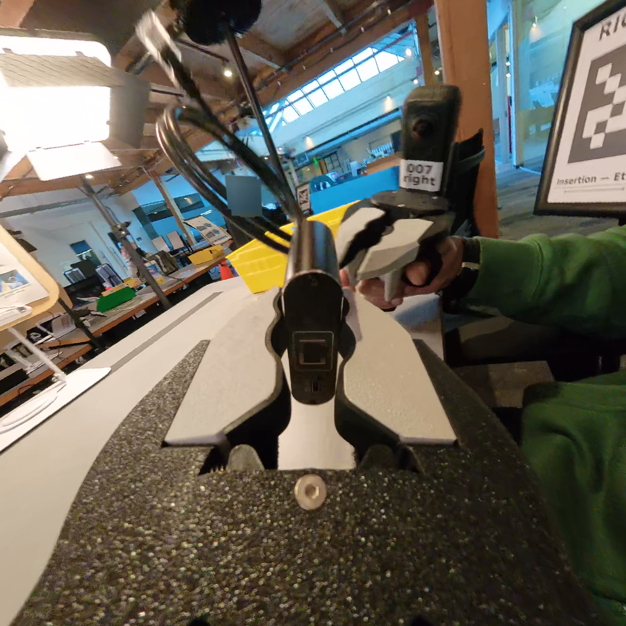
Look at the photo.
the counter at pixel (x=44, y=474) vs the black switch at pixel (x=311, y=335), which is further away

The counter

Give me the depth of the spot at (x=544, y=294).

10.0 in

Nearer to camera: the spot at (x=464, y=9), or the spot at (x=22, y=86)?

The spot at (x=22, y=86)

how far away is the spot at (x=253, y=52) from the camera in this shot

165.4 in

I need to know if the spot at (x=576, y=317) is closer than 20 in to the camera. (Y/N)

Y

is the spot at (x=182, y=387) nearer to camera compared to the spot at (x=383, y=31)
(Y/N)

Y

